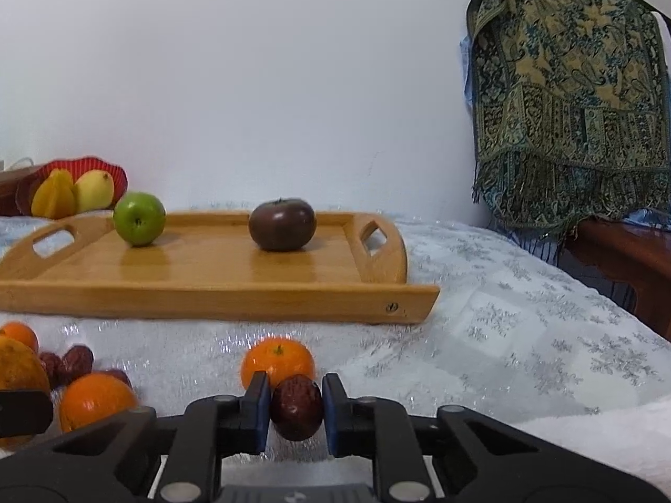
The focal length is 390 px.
Cropping steadily from the right border, which object starts losing pixels first: the dark purple fruit @ [282, 224] or the green apple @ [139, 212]?
Answer: the dark purple fruit
Trading the positions of the dark purple fruit @ [282, 224] and the green apple, which of them, the dark purple fruit @ [282, 224] or the green apple, moves to the right?
Answer: the green apple
To get rid of the part of the wooden tray @ [203, 269] with a single half-width crop, which side should I cut away, left or right?
Answer: left
